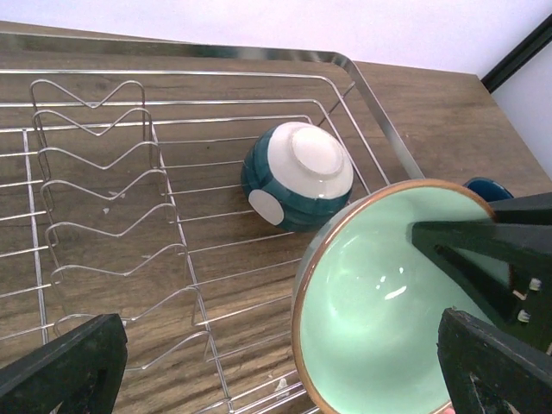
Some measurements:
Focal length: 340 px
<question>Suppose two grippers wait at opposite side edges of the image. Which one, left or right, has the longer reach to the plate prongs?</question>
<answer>right</answer>
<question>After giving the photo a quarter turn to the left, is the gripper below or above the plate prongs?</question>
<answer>above</answer>
